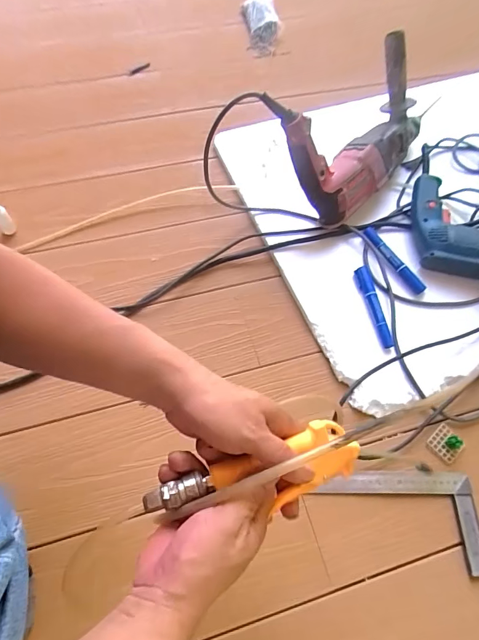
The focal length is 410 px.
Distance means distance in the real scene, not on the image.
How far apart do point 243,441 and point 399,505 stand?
0.362m

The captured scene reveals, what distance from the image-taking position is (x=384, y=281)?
0.714 m

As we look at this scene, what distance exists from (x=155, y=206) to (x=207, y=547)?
636mm

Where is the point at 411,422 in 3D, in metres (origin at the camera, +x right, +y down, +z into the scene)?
(0.260, 0.154, 0.613)

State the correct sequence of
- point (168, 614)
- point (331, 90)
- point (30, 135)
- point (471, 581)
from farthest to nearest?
point (331, 90) > point (30, 135) > point (471, 581) > point (168, 614)

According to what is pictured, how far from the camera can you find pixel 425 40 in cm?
118.0

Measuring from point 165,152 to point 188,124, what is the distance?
11.4 centimetres

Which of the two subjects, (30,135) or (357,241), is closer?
(357,241)

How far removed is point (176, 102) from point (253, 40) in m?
0.361

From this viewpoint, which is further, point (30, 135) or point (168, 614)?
point (30, 135)

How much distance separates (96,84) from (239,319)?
2.220ft

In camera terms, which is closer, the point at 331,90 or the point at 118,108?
the point at 118,108

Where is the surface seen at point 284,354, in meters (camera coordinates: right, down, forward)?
(0.073, 0.055, 0.658)

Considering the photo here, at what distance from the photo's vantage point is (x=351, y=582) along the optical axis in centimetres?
51.9

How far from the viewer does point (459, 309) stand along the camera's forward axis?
2.274ft

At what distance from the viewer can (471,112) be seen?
1018mm

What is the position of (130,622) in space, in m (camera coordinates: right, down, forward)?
(-0.073, 0.204, 0.274)

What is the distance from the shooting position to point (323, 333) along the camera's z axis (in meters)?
0.663

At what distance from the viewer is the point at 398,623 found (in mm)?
503

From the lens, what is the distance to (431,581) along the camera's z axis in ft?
1.726

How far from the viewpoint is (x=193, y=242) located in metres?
0.755

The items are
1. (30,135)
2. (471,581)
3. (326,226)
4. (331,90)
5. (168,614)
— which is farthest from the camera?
(331,90)

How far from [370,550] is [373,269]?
17.41 inches
